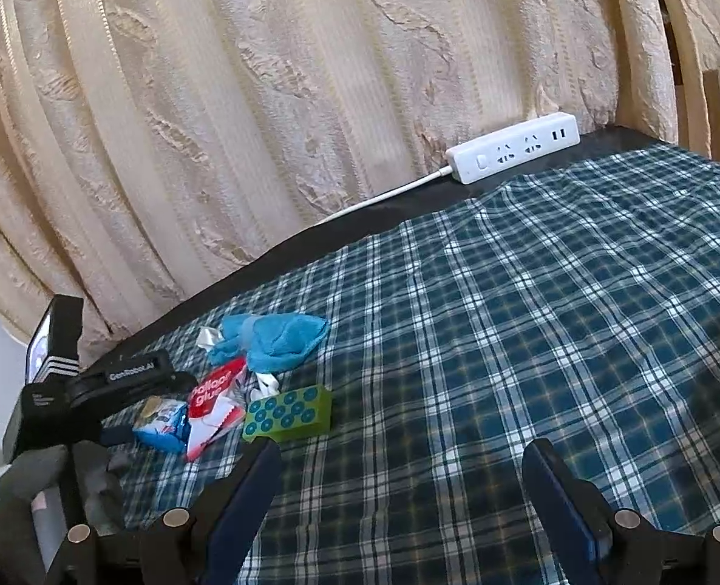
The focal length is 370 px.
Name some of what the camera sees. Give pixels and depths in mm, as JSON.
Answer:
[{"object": "green dotted block", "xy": [289, 411], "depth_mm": 222}, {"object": "white power strip", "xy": [514, 156], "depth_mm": 420}]

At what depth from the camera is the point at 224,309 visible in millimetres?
455

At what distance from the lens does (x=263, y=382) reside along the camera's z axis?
0.26m

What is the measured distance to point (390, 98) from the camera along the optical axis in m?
0.42

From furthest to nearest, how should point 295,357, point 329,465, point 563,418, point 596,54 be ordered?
point 596,54 → point 295,357 → point 329,465 → point 563,418

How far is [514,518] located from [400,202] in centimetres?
38.7

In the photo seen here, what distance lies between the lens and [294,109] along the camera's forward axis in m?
0.41

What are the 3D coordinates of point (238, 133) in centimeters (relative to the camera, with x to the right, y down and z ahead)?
(-15.4, -20.1, 42.2)

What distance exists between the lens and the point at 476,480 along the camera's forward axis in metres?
0.15

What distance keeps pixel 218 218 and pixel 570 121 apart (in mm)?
492

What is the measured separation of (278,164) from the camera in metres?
0.45

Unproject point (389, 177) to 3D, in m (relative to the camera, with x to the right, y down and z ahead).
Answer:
(0.036, -0.153, 0.479)

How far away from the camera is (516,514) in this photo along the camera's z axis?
0.12 m

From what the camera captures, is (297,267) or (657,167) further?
(297,267)

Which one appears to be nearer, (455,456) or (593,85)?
(455,456)

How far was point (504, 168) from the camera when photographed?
426 millimetres

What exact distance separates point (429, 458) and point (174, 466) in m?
0.21

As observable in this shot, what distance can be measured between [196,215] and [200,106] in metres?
0.15
